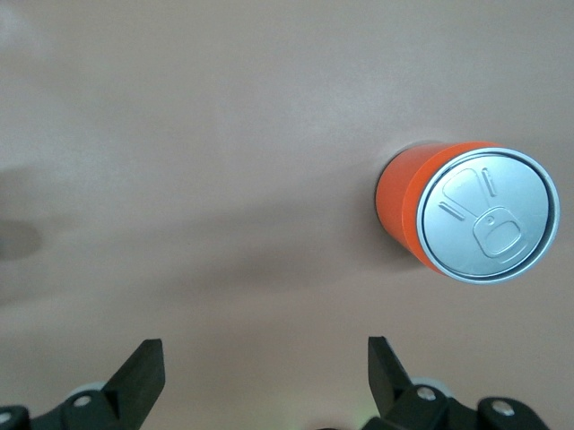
1. please estimate depth for the spot at <15, 190>
A) 25 inches
B) 12 inches
A
2. Estimate the camera's range to the spot at <382, 391>.
A) 5 inches
B) 10 inches
A
3. Is the distance from the camera to the spot at <509, 135> smaller than the distance from the camera to the spot at <279, 334>?
A) No
B) Yes
B
4. Depth of the spot at <515, 337> from the viewer?
A) 6 inches
B) 13 inches
C) 25 inches
C
